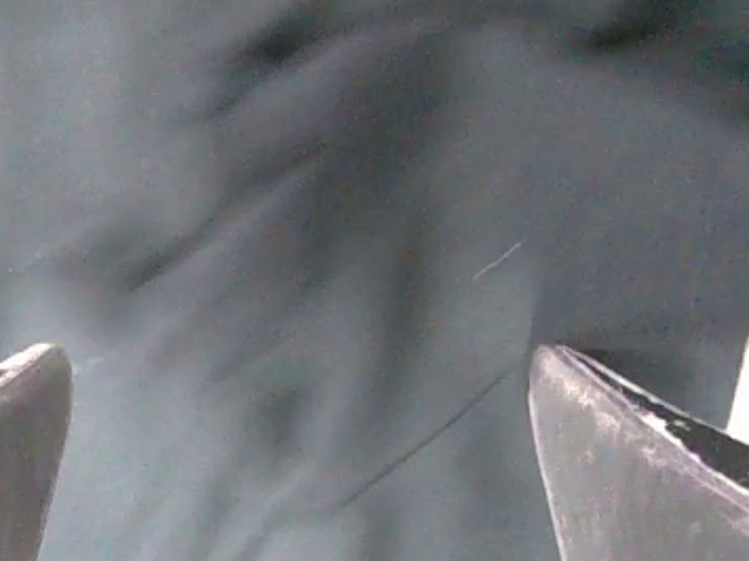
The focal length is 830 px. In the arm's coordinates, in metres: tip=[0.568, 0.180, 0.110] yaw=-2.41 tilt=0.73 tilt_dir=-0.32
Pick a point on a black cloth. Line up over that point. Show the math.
Black cloth: at (399, 74)
Spot straight below the gripper: (426, 254)
Offset right in the picture ≈ -0.006 m
Offset up in the picture ≈ 0.047 m
Picture right, in the arm's axes = (cos(yaw), sin(yaw)) = (cos(-2.41), sin(-2.41)) = (-0.744, -0.668)
Picture up, in the arm's axes = (-sin(yaw), cos(yaw)) = (0.668, -0.744)
Move = offset right · picture right + offset up · picture up = -0.006 · (-0.744, -0.668) + 0.047 · (0.668, -0.744) = (0.036, -0.031) m
Target = tip + move = (0.568, 0.180) + (0.036, -0.031) = (0.604, 0.149) m
Distance to move = √(0.036² + (-0.031)²) = 0.048 m
Already lined up (within 0.02 m)? 0.048 ≥ 0.02, so no
